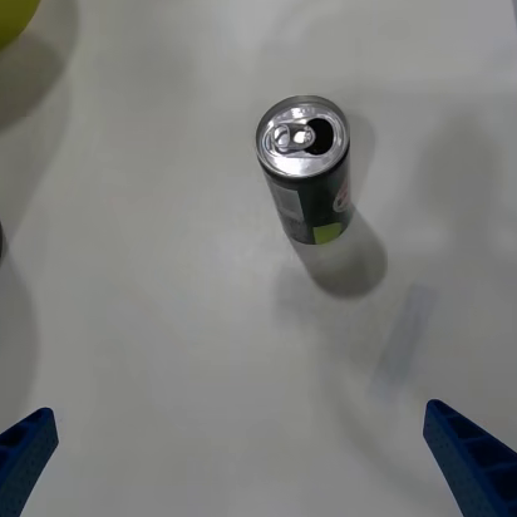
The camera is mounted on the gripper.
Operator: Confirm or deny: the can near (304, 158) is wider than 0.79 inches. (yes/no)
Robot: Yes.
